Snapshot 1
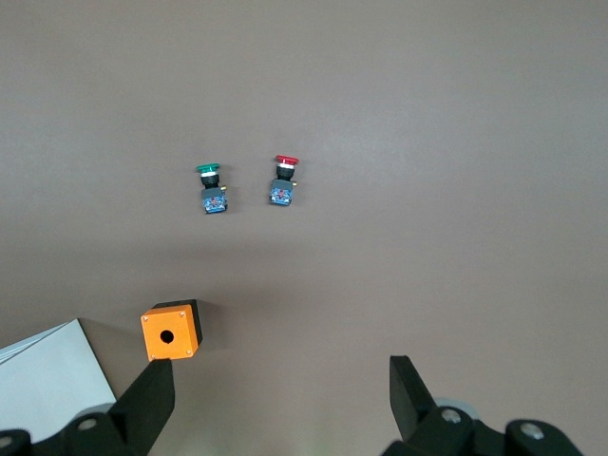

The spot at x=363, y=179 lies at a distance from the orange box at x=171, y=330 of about 39 centimeters.
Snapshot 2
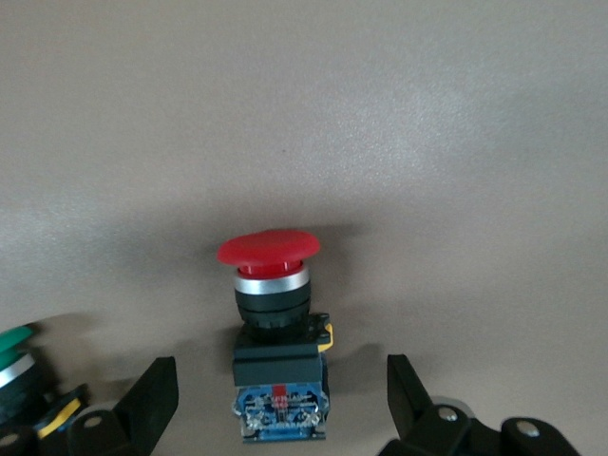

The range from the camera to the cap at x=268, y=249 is 14 centimeters.
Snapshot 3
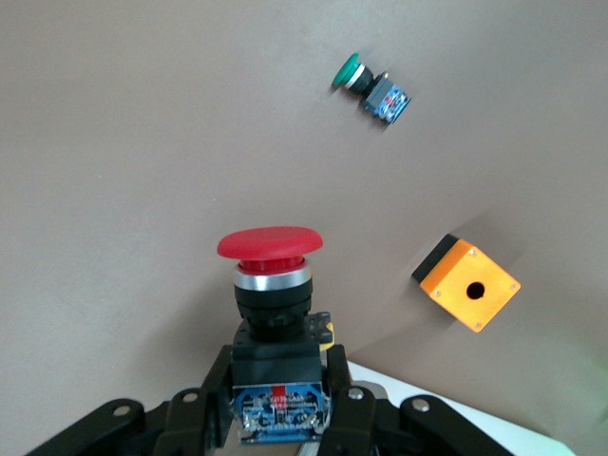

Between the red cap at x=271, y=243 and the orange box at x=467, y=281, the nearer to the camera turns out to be the red cap.
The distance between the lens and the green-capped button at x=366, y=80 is 38 centimeters.
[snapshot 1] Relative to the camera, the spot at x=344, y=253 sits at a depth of 63 centimeters.
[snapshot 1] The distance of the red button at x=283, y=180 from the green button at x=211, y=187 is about 12 centimeters.
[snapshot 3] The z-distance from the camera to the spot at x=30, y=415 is 48 centimeters.
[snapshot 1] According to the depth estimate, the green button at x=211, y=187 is 60 centimeters from the camera.
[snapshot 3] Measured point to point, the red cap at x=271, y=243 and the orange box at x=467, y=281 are 33 centimeters apart.
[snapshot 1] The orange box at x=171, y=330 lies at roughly 58 centimeters from the camera.
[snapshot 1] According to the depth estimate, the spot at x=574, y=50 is 59 centimeters from the camera.
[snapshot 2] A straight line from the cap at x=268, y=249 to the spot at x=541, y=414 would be 14 centimeters long.
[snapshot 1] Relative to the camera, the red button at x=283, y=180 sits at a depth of 59 centimeters.
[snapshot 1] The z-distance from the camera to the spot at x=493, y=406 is 67 centimeters.
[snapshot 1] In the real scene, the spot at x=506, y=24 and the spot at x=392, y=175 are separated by 30 centimeters, point to point.
